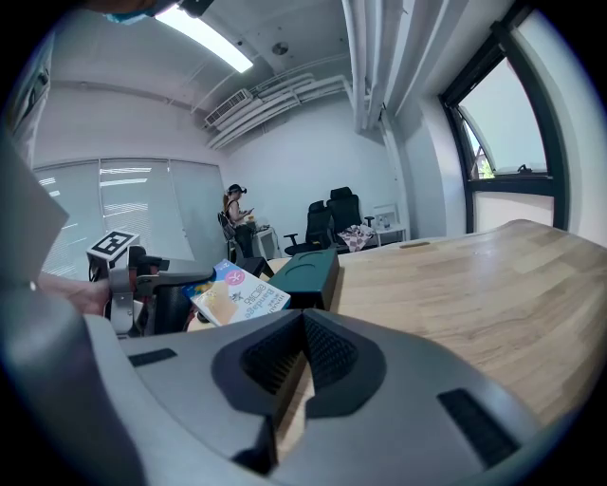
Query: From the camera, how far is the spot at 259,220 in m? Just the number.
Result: 2.91
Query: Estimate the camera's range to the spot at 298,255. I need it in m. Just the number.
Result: 0.49
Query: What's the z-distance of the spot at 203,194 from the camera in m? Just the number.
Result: 2.36
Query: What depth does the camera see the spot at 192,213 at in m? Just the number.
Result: 2.12
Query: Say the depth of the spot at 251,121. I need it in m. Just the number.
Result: 2.06
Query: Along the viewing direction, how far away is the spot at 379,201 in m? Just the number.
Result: 2.11
